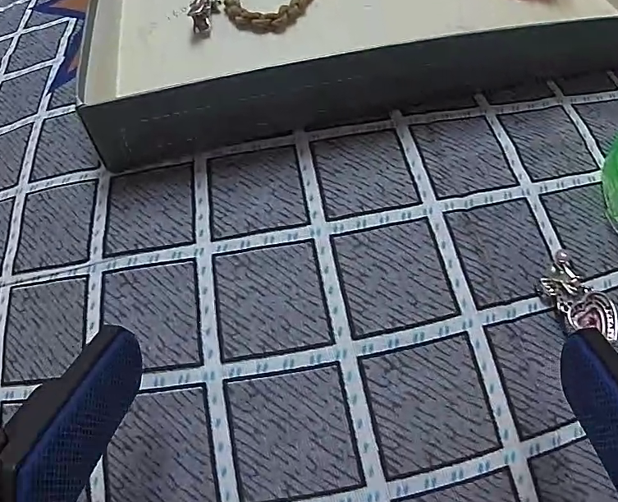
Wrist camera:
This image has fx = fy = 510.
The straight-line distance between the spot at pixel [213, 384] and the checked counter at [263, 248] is 48 mm.
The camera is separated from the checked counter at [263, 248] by 166 mm.
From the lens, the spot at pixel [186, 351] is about 149 mm away.
